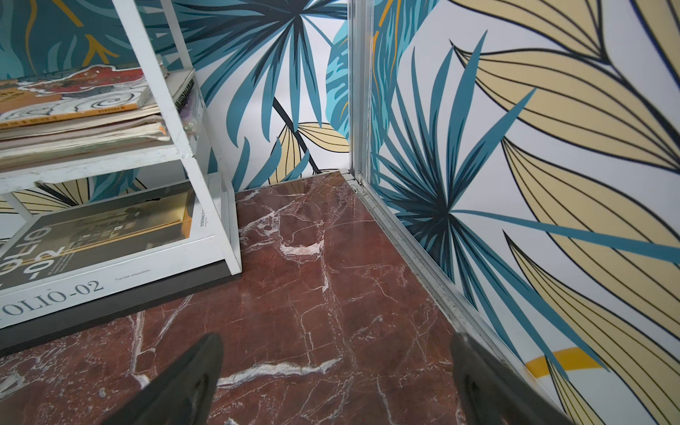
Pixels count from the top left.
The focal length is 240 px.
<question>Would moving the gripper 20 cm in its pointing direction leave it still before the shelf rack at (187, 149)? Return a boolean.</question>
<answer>false</answer>
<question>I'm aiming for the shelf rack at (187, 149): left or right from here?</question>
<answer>left</answer>
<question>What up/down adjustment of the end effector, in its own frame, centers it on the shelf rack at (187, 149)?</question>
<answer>3.7 cm up</answer>
